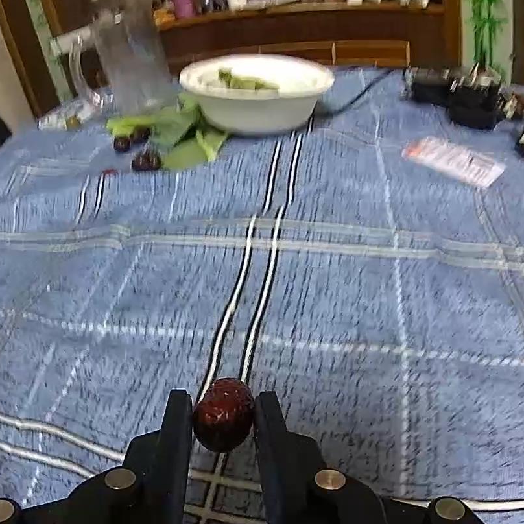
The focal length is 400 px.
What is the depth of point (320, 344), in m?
0.18
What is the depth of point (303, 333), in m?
0.18
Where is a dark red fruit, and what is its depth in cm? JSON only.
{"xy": [220, 415], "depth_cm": 11.1}
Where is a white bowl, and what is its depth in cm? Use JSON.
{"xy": [255, 100], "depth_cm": 31.1}
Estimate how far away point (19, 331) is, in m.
0.23
